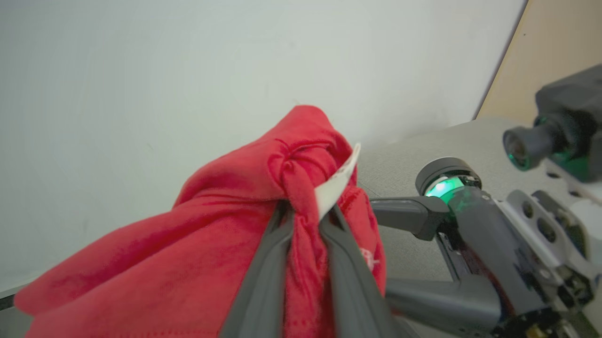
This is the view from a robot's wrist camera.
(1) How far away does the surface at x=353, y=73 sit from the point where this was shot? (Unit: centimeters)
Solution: 80.4 cm
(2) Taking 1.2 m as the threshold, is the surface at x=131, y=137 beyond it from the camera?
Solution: no
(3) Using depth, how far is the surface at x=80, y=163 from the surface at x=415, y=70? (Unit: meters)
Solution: 1.184 m
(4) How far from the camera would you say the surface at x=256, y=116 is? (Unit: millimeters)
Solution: 686 mm
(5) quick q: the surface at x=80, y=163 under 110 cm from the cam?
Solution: yes
